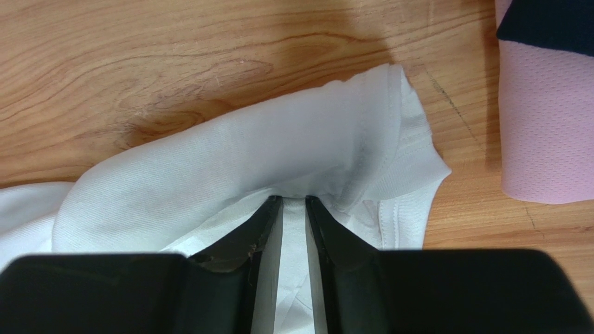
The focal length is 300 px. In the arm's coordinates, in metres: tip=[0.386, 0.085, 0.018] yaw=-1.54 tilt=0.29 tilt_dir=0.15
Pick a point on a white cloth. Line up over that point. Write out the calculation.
White cloth: at (339, 165)
Spot straight below the gripper: (291, 199)
Offset right in the picture ≈ 0.022 m
Offset up in the picture ≈ 0.023 m
Picture right, in the arm's axes = (cos(yaw), sin(yaw)) = (cos(-1.54), sin(-1.54)) = (0.031, -1.000)
Picture up, in the arm's axes = (-sin(yaw), cos(yaw)) = (1.000, 0.031)
Move = offset right * picture right + offset up * picture up = 0.022 * (0.031, -1.000) + 0.023 * (1.000, 0.031) = (0.024, -0.021) m
Goal = tip + move = (0.386, 0.085) + (0.024, -0.021) = (0.410, 0.064) m
Length of the move = sqrt(0.024^2 + (-0.021)^2) = 0.032 m
Already lined up (within 0.02 m)? 0.032 >= 0.02, so no
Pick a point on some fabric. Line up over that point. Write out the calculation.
Fabric: at (545, 75)
Spot straight below the gripper: (291, 199)
Offset right in the picture ≈ 0.080 m
Offset up in the picture ≈ 0.069 m
Picture right, in the arm's axes = (cos(yaw), sin(yaw)) = (cos(-1.54), sin(-1.54)) = (0.031, -1.000)
Picture up, in the arm's axes = (-sin(yaw), cos(yaw)) = (1.000, 0.031)
Move = offset right * picture right + offset up * picture up = 0.080 * (0.031, -1.000) + 0.069 * (1.000, 0.031) = (0.071, -0.078) m
Goal = tip + move = (0.386, 0.085) + (0.071, -0.078) = (0.457, 0.007) m
Length of the move = sqrt(0.071^2 + (-0.078)^2) = 0.105 m
Already lined up (within 0.02 m)? 0.105 >= 0.02, so no
